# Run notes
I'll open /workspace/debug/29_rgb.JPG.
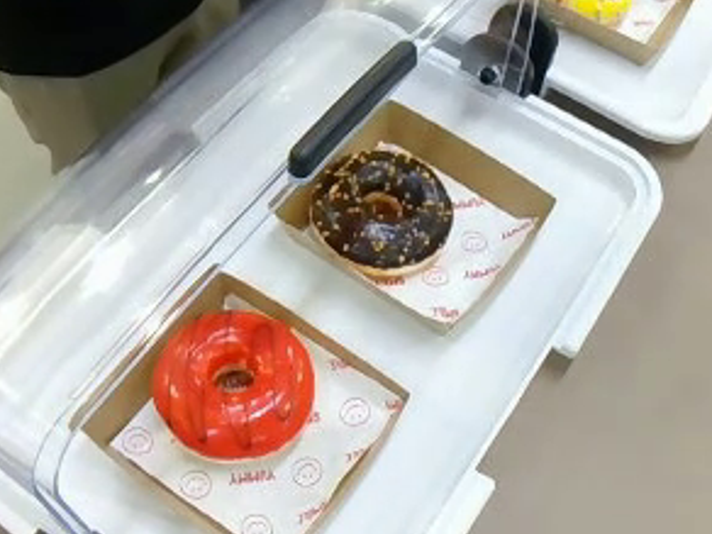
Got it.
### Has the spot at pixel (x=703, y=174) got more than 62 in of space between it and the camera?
No.

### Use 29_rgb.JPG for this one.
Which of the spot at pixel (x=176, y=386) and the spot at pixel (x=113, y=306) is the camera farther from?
The spot at pixel (x=176, y=386).

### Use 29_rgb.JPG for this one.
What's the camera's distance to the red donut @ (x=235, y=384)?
19.7 in.

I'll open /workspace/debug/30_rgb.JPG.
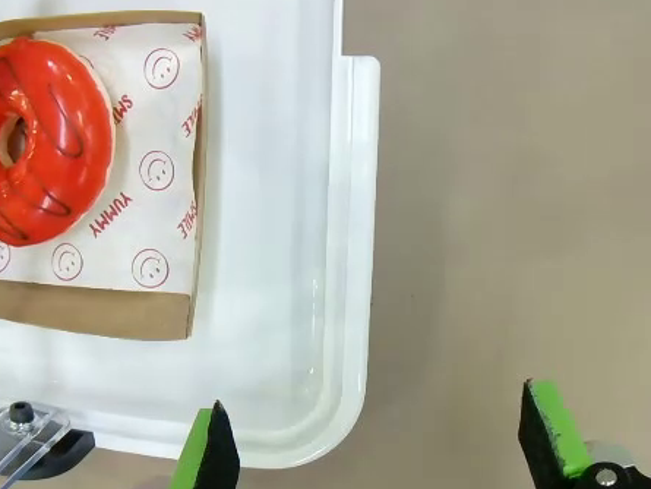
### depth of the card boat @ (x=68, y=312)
8.7 in.

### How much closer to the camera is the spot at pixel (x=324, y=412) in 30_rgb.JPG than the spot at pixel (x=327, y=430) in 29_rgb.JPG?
11.2 in.

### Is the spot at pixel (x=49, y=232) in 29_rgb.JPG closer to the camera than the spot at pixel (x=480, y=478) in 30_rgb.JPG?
No.

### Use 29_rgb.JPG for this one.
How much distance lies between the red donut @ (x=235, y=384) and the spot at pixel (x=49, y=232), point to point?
6.2 in.

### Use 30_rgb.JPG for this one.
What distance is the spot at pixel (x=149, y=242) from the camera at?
9.1 in.

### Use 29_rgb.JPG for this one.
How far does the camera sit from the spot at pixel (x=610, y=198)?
24.0 in.

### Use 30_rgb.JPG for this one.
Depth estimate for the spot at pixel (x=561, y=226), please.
9.1 in.

